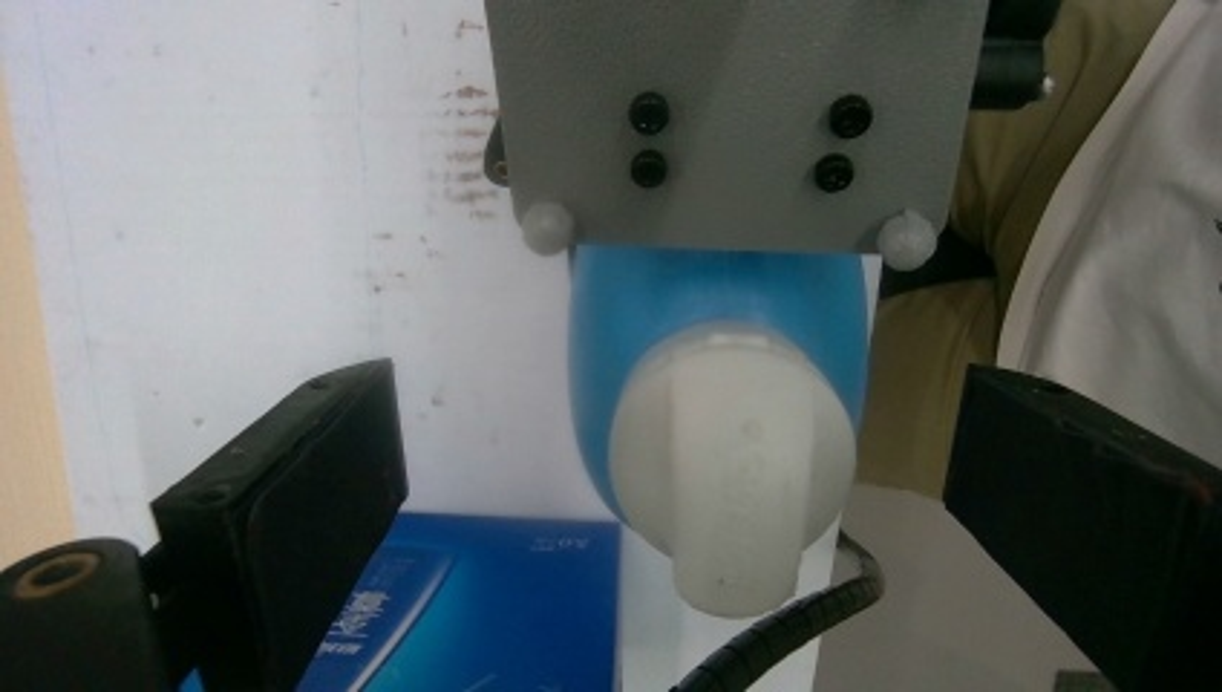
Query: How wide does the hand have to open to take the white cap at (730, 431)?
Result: roughly 3.4 cm
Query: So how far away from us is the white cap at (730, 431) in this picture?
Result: roughly 7.9 cm
